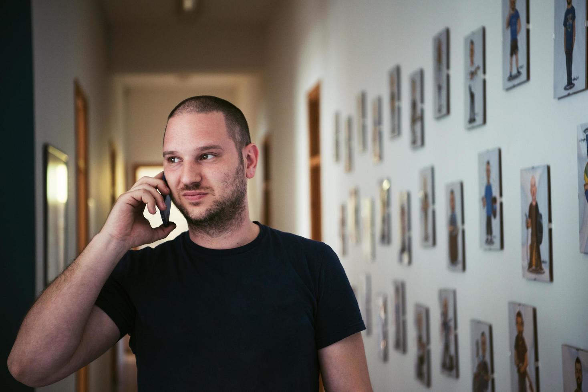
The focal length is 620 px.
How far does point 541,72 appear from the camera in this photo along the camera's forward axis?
2.02 meters

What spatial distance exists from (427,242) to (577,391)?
1356 millimetres

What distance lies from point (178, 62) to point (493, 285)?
7.59 meters

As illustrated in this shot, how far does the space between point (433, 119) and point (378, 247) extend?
4.08 ft

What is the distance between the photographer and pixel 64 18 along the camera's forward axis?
15.8ft

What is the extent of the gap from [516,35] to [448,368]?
1.52 metres

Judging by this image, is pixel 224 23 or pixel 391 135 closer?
pixel 391 135

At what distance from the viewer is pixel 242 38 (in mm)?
9367

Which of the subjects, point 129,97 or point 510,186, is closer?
point 510,186

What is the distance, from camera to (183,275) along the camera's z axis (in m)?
1.61

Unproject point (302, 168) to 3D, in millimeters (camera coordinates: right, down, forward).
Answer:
(90, -299, 6809)

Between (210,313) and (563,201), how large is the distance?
44.3 inches

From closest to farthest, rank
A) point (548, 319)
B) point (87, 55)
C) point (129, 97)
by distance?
1. point (548, 319)
2. point (87, 55)
3. point (129, 97)

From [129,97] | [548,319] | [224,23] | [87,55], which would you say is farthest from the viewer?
[129,97]

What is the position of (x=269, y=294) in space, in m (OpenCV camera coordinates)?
(-0.06, 0.25, 1.58)

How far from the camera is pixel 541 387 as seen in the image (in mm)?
2061

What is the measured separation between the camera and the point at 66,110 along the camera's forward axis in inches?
185

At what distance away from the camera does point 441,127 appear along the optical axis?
296 centimetres

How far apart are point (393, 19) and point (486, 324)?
77.5 inches

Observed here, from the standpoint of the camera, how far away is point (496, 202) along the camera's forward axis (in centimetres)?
236

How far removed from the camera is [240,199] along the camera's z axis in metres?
1.67

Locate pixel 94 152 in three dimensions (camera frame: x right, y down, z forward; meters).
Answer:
(-2.22, -0.49, 6.96)

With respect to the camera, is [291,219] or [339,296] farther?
[291,219]
